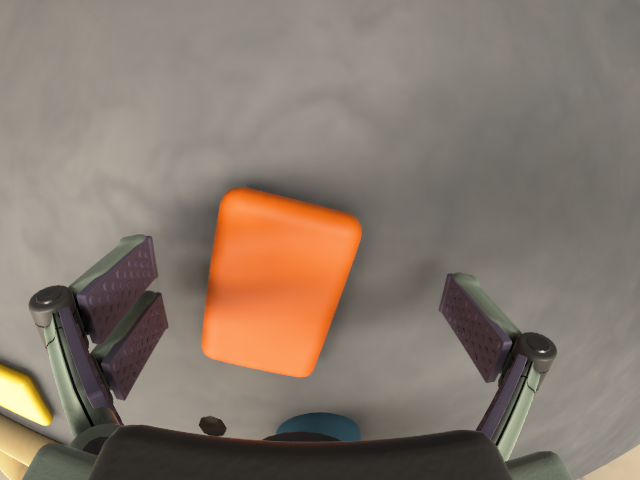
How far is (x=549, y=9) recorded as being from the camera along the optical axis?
0.350ft

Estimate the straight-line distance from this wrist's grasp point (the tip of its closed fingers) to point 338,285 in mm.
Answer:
16

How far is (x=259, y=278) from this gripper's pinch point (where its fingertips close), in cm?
1.8

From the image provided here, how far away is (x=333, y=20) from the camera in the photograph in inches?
4.42

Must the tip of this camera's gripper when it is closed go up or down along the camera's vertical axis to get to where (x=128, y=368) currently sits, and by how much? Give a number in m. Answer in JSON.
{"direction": "down", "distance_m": 0.025}

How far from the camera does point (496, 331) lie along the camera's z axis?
0.303 ft

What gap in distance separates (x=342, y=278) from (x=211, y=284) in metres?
0.056

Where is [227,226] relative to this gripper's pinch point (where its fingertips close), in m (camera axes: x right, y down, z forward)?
(-0.029, -0.026, -0.006)

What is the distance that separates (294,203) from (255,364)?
8.2cm

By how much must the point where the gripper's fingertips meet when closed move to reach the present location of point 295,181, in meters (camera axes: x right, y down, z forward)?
(-0.003, -0.045, 0.006)

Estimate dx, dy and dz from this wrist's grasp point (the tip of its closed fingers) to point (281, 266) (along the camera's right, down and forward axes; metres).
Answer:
(-0.008, -0.010, 0.001)

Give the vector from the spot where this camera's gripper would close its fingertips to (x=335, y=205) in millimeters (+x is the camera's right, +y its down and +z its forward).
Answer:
(14, -35, 11)

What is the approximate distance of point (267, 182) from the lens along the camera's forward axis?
0.137m

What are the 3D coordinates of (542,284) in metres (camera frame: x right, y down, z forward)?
(0.133, 0.027, 0.164)

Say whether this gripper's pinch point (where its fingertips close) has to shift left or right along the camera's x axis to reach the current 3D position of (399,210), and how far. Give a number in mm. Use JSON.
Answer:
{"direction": "right", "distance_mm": 43}

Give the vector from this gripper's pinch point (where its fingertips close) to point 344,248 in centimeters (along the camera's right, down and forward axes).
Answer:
(1.7, -1.7, -0.1)

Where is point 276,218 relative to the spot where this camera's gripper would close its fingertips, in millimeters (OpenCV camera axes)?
(-9, -29, -7)

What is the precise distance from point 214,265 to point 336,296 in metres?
0.054

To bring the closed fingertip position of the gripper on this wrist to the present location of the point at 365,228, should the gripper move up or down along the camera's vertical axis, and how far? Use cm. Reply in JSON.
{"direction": "up", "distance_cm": 2.6}

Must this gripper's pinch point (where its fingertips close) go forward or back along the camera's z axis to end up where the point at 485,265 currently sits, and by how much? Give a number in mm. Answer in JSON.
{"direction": "forward", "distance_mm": 26}
